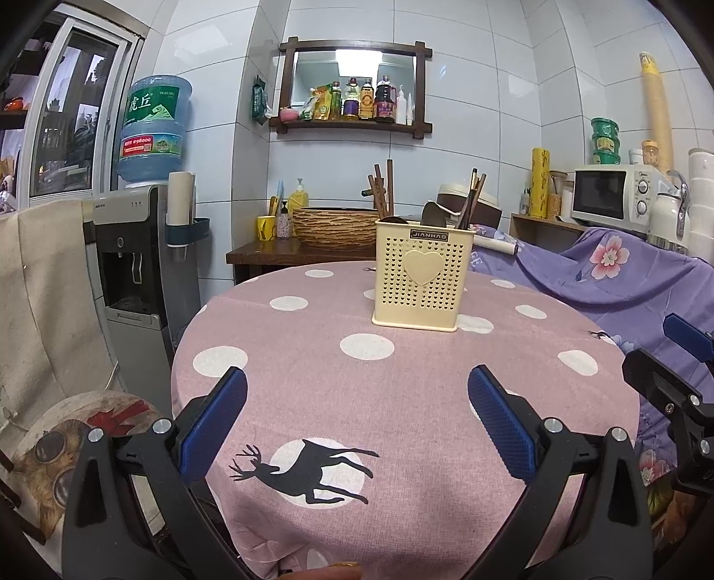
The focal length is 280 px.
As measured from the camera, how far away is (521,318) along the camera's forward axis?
446mm

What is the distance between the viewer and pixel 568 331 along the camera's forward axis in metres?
0.39

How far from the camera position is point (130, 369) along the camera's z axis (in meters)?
0.77

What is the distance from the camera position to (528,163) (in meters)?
1.20

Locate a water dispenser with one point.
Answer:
(143, 250)

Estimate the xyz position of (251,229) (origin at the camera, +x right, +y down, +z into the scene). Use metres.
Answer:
(-0.452, -0.251, 1.100)

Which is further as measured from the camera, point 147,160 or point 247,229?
point 247,229

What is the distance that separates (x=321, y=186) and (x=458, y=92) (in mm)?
887

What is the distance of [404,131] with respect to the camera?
1140 millimetres

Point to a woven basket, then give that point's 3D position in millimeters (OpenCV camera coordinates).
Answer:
(335, 228), at (-71, -198, 893)

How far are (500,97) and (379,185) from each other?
1.32 metres

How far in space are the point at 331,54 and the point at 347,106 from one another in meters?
0.39

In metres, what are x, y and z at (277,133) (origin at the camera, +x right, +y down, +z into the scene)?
(-0.392, -0.764, 1.163)

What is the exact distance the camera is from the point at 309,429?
0.21m

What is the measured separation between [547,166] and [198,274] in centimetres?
166.8

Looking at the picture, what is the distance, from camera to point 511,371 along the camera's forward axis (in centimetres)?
29.5

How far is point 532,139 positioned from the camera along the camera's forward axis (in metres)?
1.15

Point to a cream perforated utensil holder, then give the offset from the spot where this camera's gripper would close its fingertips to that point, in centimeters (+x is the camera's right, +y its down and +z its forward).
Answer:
[423, 274], offset (9.4, -5.4, 24.9)

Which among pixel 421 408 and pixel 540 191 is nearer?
pixel 421 408

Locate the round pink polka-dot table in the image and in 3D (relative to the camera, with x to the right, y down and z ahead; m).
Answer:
[402,393], at (0.047, 0.108, 0.266)

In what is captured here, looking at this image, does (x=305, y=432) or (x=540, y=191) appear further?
(x=540, y=191)
